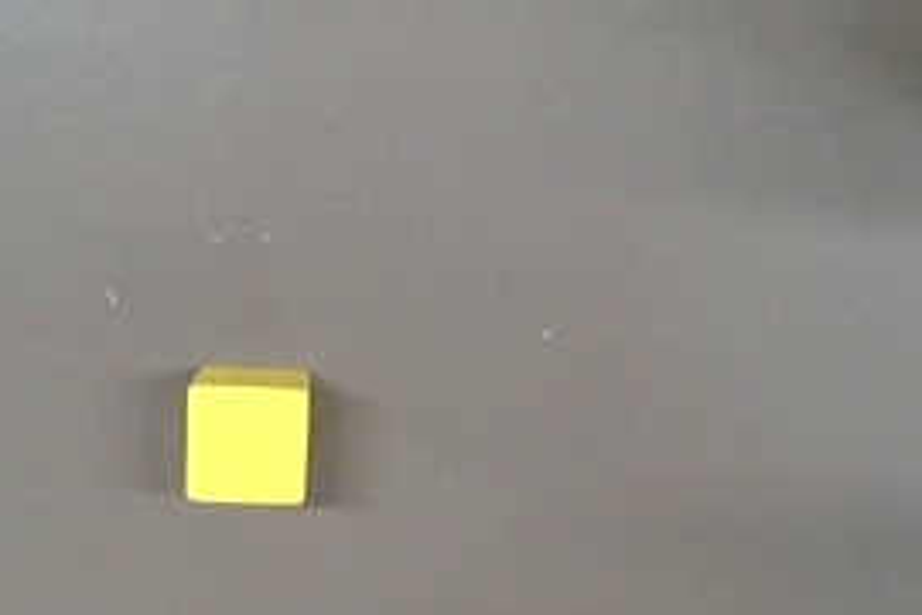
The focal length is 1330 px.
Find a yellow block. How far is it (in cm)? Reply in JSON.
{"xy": [250, 418], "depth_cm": 54.5}
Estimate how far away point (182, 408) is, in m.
0.60
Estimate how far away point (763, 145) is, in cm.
57.1
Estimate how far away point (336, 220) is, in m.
0.58
